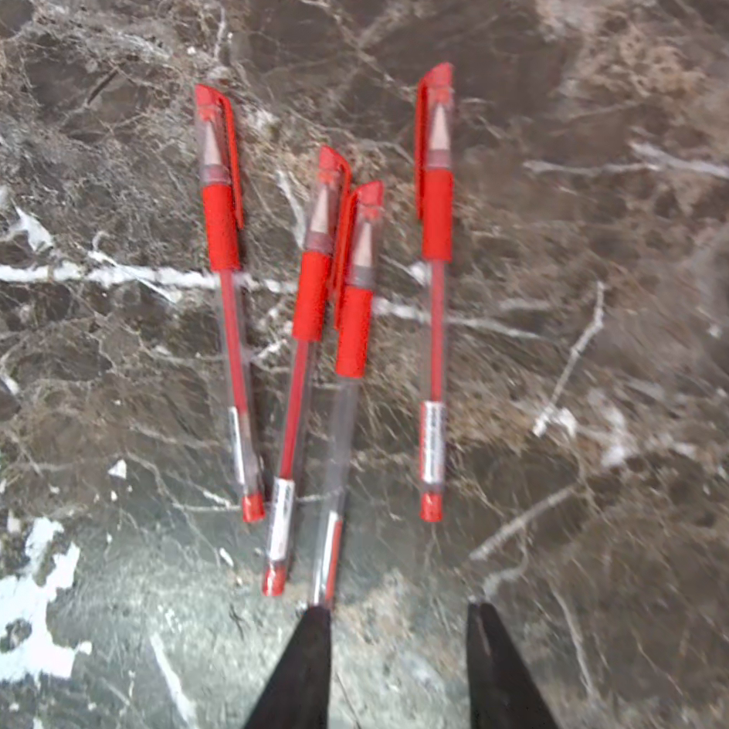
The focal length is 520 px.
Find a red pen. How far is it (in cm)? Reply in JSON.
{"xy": [216, 114], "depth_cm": 19.4}
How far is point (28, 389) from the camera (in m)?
0.201
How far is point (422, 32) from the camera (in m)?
0.195
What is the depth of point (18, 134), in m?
0.207
